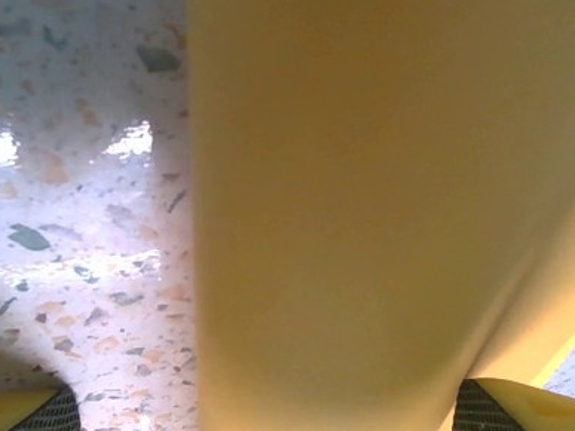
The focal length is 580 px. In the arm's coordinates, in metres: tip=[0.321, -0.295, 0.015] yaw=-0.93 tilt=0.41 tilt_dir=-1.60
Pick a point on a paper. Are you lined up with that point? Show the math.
Paper: pixel (403, 134)
Spot straight below the gripper: (260, 402)
Offset right in the image ≈ 0.018 m
Offset up in the image ≈ 0.048 m
Image right, in the arm's axes = (cos(yaw), sin(yaw)) = (cos(-0.93), sin(-0.93)) = (0.598, -0.802)
Image up, in the arm's axes = (-sin(yaw), cos(yaw)) = (0.802, 0.598)
Move = offset right × image right + offset up × image up = 0.018 × (0.598, -0.802) + 0.048 × (0.802, 0.598) = (0.049, 0.014) m
Goal = tip + move = (0.321, -0.295) + (0.049, 0.014) = (0.370, -0.281) m
Length of the move = √(0.049² + 0.014²) = 0.051 m
Lined up (within 0.02 m)? 0.051 ≥ 0.02, so no
